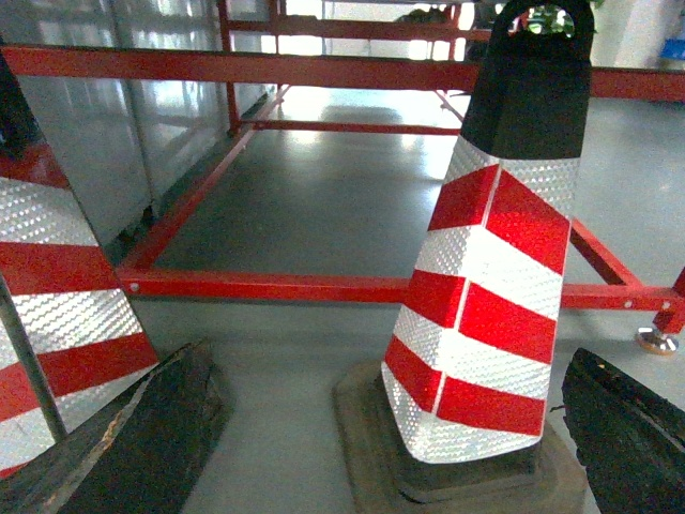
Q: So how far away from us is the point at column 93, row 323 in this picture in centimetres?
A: 52.4 centimetres.
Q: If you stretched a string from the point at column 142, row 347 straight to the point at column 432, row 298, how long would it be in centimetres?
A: 41.3 centimetres.
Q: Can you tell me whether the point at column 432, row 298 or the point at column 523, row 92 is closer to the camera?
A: The point at column 523, row 92.
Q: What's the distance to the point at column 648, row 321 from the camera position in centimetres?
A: 103.3 centimetres.
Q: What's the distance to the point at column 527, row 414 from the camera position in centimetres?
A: 58.8 centimetres.
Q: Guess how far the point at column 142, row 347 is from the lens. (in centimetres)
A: 61.5 centimetres.
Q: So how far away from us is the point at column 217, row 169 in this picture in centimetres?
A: 145.5 centimetres.
